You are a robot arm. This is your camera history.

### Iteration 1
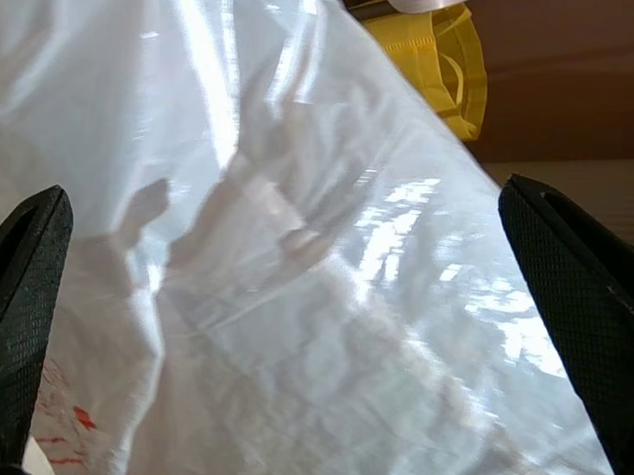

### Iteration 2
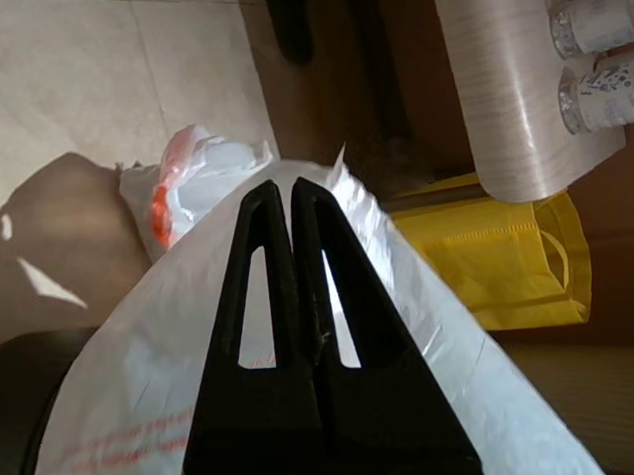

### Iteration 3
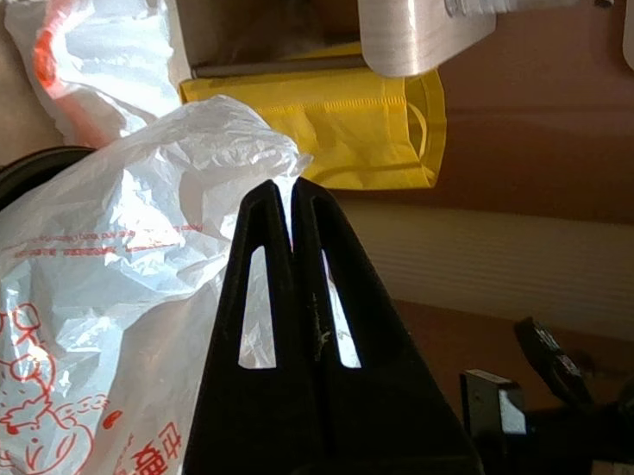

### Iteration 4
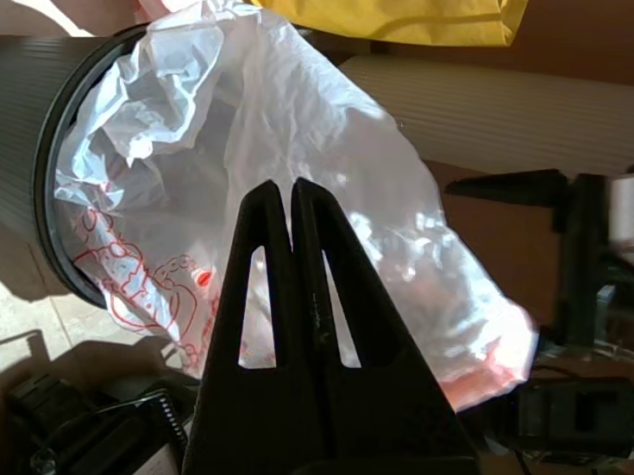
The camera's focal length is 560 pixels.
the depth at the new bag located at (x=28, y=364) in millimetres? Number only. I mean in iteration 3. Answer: 303
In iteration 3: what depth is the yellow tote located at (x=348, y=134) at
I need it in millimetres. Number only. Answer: 797
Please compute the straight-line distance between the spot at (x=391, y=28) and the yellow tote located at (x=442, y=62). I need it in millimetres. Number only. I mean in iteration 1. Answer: 92
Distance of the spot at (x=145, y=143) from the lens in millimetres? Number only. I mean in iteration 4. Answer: 408
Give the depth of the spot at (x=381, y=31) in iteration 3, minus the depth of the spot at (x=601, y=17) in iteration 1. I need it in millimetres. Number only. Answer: -241
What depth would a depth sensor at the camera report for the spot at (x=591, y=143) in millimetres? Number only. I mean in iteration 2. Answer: 762
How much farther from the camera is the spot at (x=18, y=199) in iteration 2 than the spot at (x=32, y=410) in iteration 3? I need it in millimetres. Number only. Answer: 274
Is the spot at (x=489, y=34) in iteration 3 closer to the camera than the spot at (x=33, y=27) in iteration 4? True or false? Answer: False
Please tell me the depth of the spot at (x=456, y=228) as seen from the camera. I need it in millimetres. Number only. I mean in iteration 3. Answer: 888
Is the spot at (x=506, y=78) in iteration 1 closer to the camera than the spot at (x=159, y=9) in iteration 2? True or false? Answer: False
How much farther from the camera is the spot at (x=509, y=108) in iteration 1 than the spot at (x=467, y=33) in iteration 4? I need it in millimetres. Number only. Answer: 230
